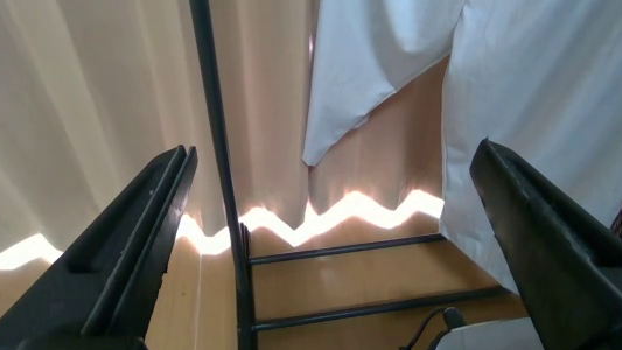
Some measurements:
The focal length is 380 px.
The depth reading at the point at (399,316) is 79.8 cm.
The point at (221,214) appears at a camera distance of 90.4 cm.
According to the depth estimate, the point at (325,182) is 89.4 cm from the camera.
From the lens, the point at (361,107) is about 71.1 cm away.
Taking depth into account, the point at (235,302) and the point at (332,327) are 21.1 cm apart.
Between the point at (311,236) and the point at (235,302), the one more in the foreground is the point at (235,302).
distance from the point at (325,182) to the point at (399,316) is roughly 33.3 cm
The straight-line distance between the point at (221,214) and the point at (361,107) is 42.4 cm.
